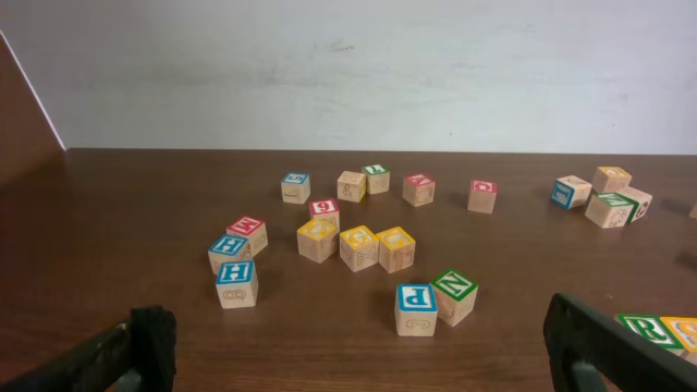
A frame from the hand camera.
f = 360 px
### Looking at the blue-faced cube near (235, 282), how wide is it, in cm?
3.4 centimetres wide.

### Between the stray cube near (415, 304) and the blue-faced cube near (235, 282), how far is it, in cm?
~15.2 centimetres

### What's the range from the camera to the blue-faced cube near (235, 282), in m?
0.303 metres or so.

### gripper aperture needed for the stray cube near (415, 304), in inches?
1.3 inches wide.

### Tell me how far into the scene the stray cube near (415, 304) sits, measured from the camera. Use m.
I'd say 0.282 metres.

